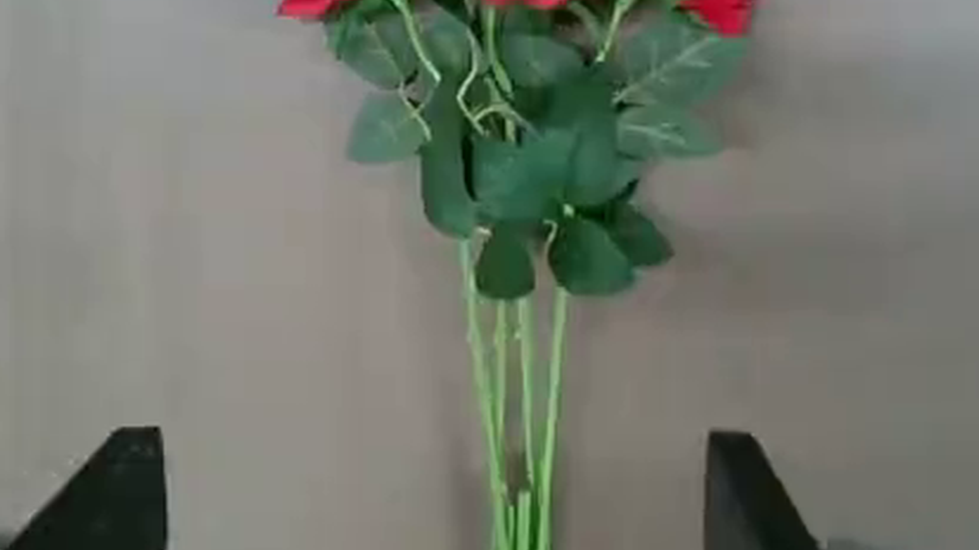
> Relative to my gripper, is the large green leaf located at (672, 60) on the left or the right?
right
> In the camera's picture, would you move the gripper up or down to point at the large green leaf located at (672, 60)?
up
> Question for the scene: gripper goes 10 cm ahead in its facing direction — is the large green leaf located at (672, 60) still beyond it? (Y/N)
Y
